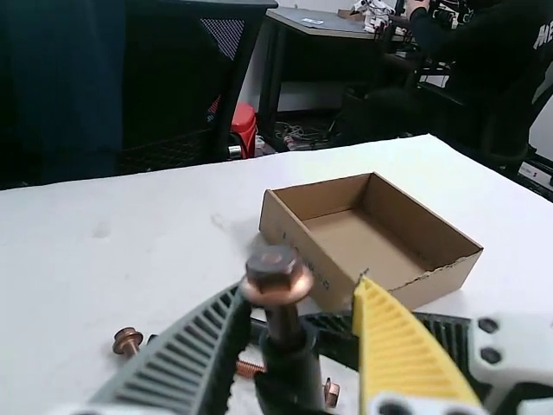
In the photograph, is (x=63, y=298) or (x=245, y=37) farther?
(x=245, y=37)

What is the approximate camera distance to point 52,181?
1.588 ft

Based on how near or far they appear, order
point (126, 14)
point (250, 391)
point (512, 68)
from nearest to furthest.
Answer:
point (250, 391), point (126, 14), point (512, 68)

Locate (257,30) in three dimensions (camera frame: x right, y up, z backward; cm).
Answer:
(-3.2, 29.5, -64.9)

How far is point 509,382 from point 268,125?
8.854 feet

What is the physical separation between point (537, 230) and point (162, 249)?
461 millimetres

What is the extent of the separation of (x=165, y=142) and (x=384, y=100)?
6.041ft

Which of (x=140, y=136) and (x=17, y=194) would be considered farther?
(x=140, y=136)

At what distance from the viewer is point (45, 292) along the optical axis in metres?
0.314

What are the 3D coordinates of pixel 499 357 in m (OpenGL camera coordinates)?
(0.062, -0.041, -0.108)

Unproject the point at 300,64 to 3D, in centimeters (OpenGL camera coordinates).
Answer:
(15.4, 95.9, -259.7)

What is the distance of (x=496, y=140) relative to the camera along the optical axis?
1750 mm

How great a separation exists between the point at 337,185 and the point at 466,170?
0.300 metres

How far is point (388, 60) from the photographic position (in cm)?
227.6

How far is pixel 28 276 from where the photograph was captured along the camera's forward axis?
0.325m

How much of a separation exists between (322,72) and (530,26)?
1421 mm

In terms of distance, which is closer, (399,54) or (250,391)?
(250,391)

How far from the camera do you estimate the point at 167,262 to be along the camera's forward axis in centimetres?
35.9

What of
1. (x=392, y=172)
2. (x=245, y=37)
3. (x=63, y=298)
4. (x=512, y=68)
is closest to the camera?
(x=63, y=298)

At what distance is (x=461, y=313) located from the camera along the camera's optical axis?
356 millimetres

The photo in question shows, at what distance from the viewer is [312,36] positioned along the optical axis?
2239mm

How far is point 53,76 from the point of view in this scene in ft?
1.411

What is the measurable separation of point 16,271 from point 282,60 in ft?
7.939
